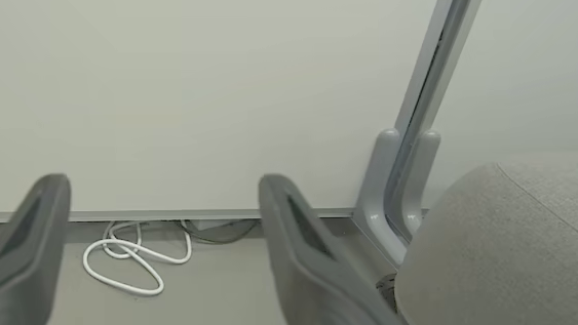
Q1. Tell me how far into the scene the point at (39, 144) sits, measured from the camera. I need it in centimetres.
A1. 68.4 cm

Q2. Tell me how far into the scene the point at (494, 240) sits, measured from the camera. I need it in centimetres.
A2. 55.6 cm

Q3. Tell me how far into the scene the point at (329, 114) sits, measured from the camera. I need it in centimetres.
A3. 83.4 cm

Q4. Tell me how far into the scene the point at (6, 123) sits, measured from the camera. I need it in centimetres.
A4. 65.3 cm

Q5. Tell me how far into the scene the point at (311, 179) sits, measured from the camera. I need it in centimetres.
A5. 89.0 cm

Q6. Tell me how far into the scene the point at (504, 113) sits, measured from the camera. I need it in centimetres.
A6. 95.5 cm

